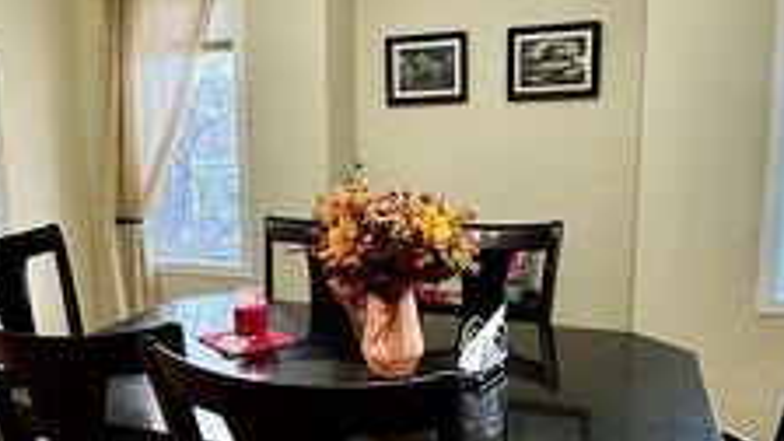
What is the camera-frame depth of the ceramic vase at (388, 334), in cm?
178.0
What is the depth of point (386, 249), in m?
1.654
